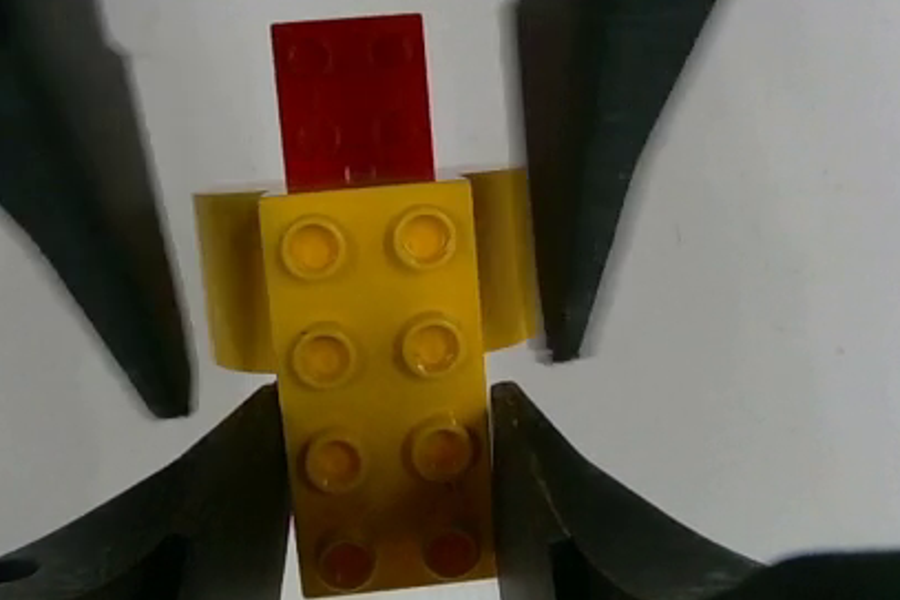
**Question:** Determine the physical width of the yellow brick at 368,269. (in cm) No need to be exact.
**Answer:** roughly 3 cm

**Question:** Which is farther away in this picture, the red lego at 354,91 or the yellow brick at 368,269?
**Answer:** the red lego

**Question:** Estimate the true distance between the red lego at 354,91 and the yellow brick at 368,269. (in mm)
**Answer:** roughly 62 mm

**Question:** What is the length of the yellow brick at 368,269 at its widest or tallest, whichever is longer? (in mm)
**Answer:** roughly 62 mm

